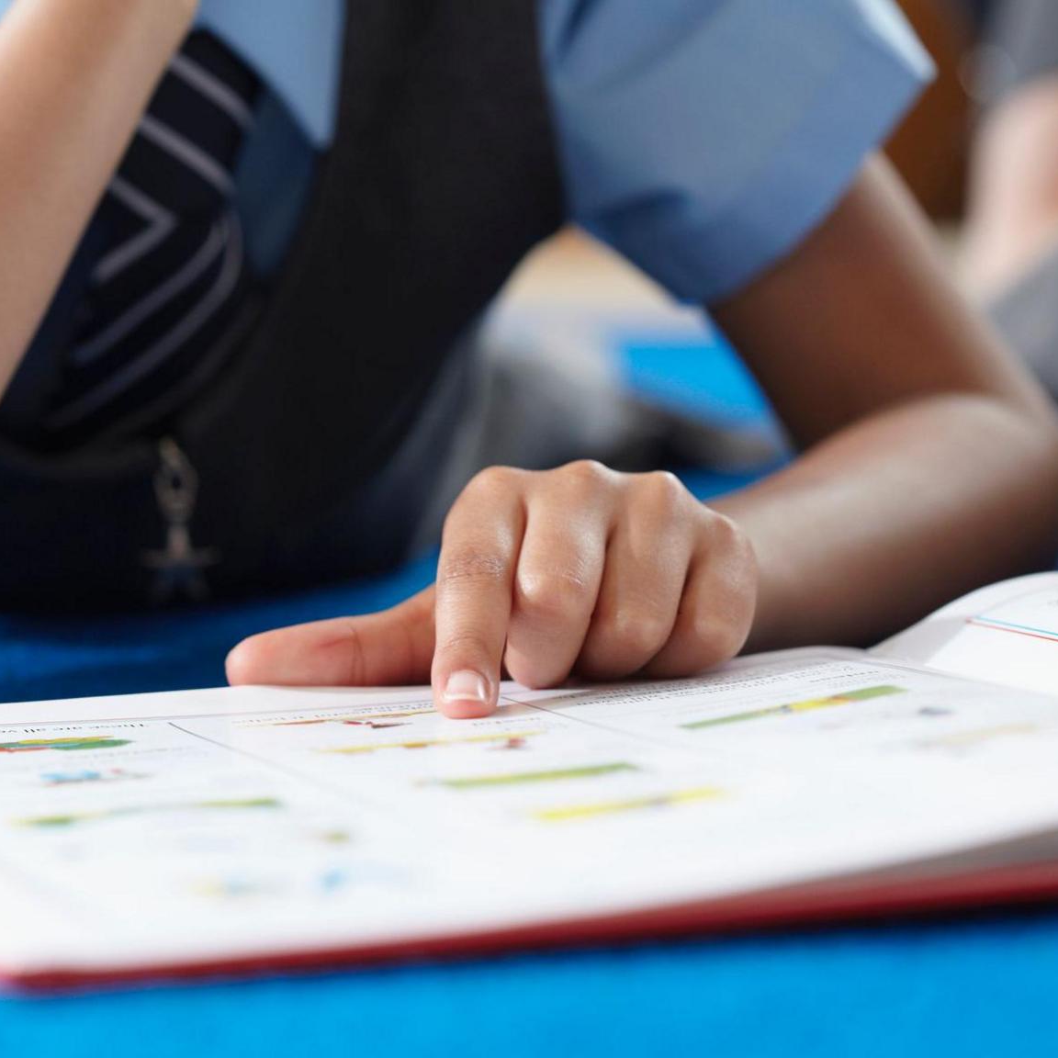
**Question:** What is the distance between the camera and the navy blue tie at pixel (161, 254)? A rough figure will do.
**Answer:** roughly 850 mm

